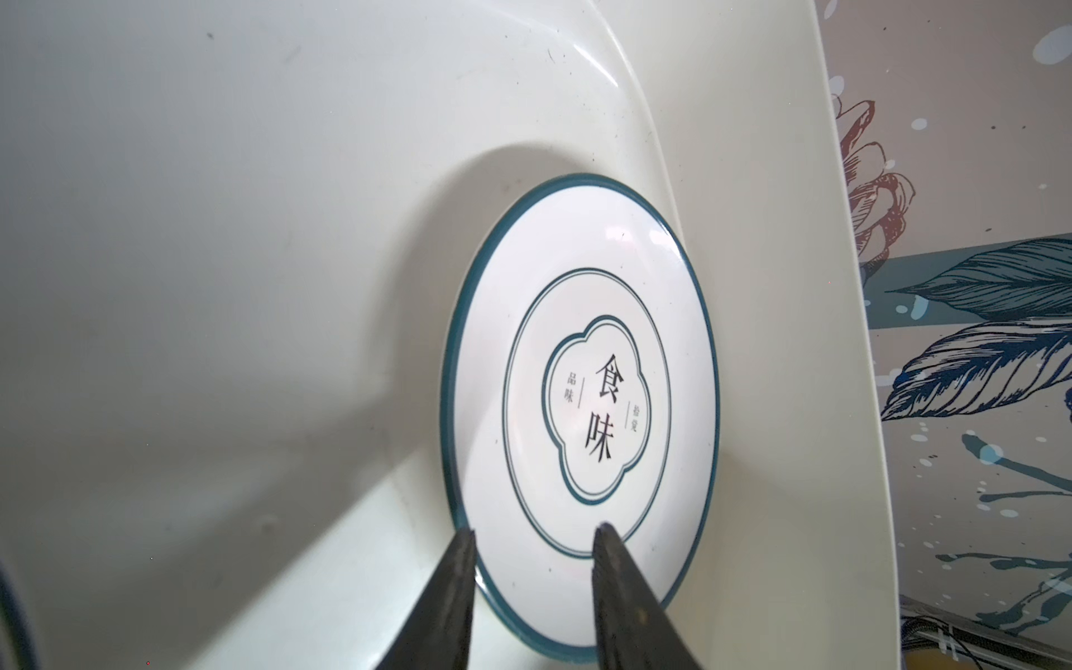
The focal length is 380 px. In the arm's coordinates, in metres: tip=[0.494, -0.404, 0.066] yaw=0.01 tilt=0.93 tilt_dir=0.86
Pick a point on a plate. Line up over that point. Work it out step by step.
Plate: at (578, 408)
Going straight down, the gripper lands at: (464, 518)
Error right in the picture: about 0.058 m
Error up in the picture: about 0.030 m
Picture right, in the arm's axes = (cos(yaw), sin(yaw)) = (cos(0.01), sin(0.01)) = (1.000, 0.010)
Picture up, in the arm's axes = (-sin(yaw), cos(yaw)) = (-0.010, 1.000)
Move = error right * picture right + error up * picture up = 0.058 * (1.000, 0.010) + 0.030 * (-0.010, 1.000) = (0.058, 0.031) m
New position = tip + move = (0.494, -0.404) + (0.058, 0.031) = (0.552, -0.373) m
Distance to move = sqrt(0.058^2 + 0.031^2) = 0.066 m
Lined up before moving (within 0.02 m)? 0.066 >= 0.02, so no
